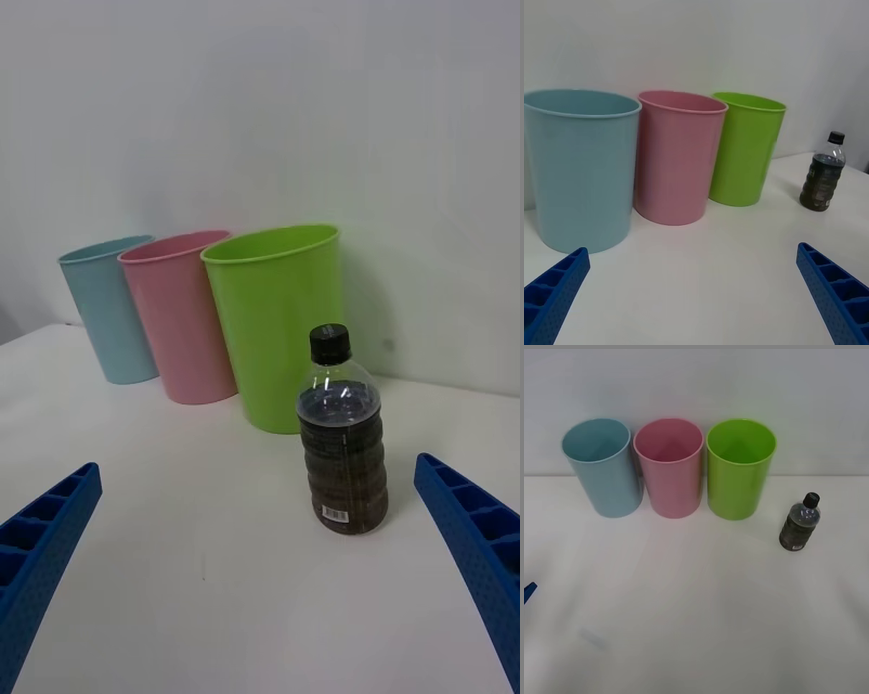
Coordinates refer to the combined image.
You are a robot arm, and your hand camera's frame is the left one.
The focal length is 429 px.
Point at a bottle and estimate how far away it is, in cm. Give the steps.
Pixel: (341, 434)
Edges: (301, 436), (381, 422)
Size in the image = √((381 - 301)² + (436 - 422)²) = 81 px
True size ≈ 6.5 cm
Depth = focal length · true size / size in the image = 429 · 6.5 / 81 = 34.4 cm
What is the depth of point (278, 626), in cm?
31.0
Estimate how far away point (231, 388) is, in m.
0.62
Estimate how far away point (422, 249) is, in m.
0.49
